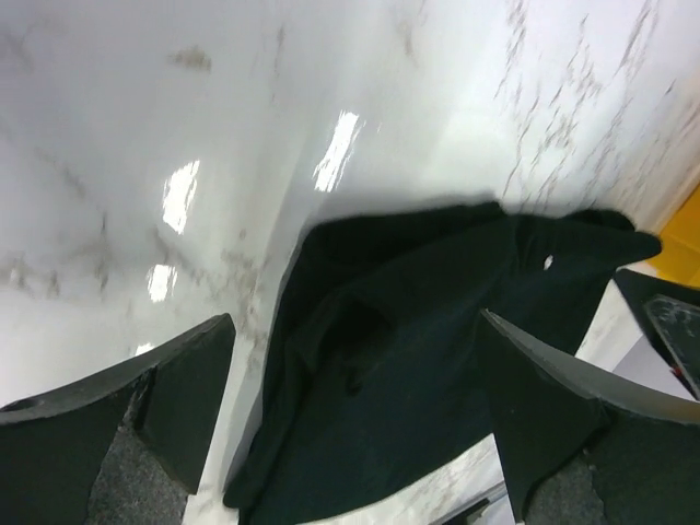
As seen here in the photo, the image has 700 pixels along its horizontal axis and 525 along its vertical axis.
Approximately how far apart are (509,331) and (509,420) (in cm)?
2.3

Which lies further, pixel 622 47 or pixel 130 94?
pixel 622 47

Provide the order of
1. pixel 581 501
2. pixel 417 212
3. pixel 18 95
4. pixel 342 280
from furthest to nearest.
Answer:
1. pixel 417 212
2. pixel 342 280
3. pixel 18 95
4. pixel 581 501

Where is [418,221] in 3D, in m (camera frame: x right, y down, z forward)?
(0.028, -0.019, 0.196)

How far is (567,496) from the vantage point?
0.266 feet

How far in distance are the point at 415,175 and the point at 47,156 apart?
133 mm

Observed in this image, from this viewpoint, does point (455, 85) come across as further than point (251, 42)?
Yes

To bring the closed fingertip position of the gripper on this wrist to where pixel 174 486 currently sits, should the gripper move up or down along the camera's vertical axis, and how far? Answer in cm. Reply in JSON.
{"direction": "down", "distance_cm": 3.2}

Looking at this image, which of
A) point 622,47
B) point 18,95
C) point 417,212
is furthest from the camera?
point 622,47

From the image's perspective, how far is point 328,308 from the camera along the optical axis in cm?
16.3

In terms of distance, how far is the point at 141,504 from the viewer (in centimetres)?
8.4

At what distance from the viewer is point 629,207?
14.15 inches

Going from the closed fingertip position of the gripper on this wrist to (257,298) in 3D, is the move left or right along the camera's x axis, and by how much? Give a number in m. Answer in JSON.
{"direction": "left", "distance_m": 0.040}

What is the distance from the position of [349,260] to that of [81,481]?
0.121 m

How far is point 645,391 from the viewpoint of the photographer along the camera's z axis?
0.077 meters

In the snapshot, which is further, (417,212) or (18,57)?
(417,212)

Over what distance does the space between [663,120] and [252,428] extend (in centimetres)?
34.0

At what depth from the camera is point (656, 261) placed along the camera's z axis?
44.9 cm

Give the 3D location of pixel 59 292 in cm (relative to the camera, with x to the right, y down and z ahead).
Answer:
(-9.2, 0.9, 13.1)

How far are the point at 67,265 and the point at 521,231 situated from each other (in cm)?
21.0

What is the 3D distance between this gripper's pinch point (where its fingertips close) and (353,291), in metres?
0.012

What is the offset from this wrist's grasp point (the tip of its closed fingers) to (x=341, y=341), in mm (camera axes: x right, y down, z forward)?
(-4, 13, 27)

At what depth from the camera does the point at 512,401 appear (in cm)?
10.9

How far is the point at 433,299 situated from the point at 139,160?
115mm

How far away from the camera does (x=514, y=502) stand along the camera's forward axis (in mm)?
109

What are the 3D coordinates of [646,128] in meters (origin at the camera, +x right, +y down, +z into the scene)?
(0.200, -0.093, 0.291)

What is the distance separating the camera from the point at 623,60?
228mm
